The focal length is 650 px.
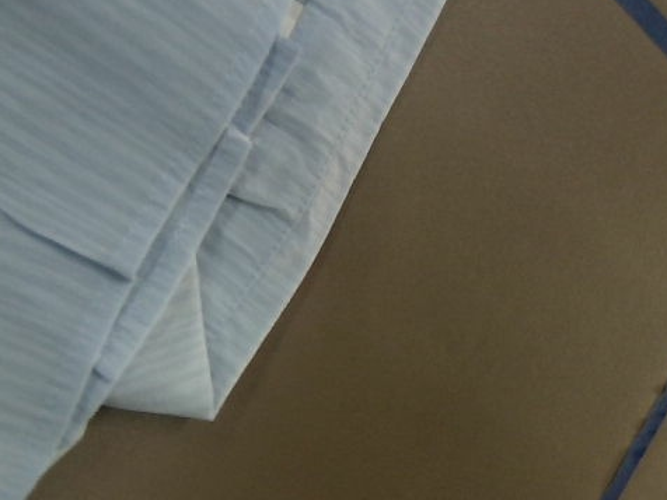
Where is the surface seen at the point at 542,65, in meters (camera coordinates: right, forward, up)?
(0.075, 0.238, 0.066)

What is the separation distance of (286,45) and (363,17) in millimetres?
27

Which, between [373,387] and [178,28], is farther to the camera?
[373,387]

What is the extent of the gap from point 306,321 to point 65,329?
7.6 cm

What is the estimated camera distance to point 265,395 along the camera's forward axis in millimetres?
214

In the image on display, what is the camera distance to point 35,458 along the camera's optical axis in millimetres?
185

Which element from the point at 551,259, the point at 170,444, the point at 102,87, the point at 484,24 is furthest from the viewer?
the point at 551,259

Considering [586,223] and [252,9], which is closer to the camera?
[252,9]

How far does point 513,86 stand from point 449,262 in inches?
2.61

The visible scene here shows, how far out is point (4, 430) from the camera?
181mm

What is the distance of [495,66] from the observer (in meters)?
0.23

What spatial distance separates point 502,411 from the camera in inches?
10.01

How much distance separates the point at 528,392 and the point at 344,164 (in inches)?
4.78

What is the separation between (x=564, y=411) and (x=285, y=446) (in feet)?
0.40

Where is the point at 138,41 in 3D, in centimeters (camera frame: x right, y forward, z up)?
(-5.5, 18.2, 5.8)

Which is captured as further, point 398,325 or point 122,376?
point 398,325

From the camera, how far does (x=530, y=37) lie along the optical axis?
23.4 centimetres

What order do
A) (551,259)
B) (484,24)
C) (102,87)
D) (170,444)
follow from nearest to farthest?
1. (102,87)
2. (170,444)
3. (484,24)
4. (551,259)

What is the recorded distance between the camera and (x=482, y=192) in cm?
23.6

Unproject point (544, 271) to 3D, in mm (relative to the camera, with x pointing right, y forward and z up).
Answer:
(81, 252, -8)

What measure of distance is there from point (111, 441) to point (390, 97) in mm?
141

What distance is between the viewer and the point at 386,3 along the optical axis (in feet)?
0.68

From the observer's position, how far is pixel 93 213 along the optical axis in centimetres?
18.3
